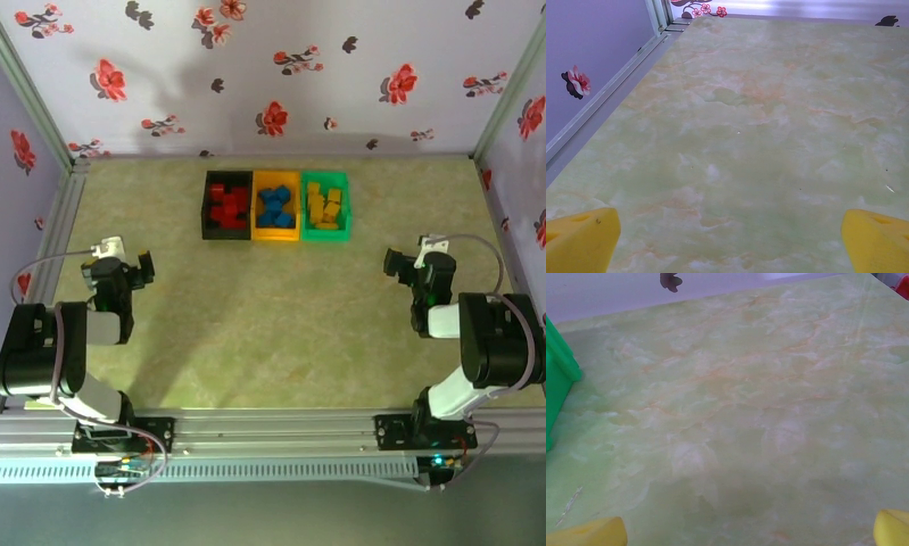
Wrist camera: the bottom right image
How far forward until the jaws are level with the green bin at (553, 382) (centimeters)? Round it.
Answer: 15 centimeters
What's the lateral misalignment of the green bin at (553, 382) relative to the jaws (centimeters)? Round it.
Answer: 18 centimeters to the left
